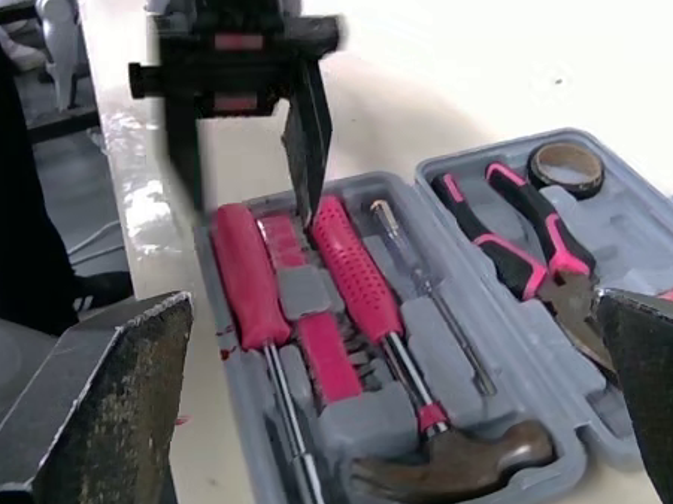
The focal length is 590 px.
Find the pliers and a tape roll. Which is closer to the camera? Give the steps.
Pliers: at (561, 282), depth ≈ 27.7 cm
Tape roll: at (567, 166), depth ≈ 34.1 cm
Depths: 27.7 < 34.1
Answer: pliers
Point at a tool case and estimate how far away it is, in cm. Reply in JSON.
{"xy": [654, 243], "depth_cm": 29.8}
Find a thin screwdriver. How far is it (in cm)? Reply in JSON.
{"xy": [399, 245], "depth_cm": 30.2}
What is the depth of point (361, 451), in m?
0.225
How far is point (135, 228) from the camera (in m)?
0.349
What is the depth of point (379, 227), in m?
0.316
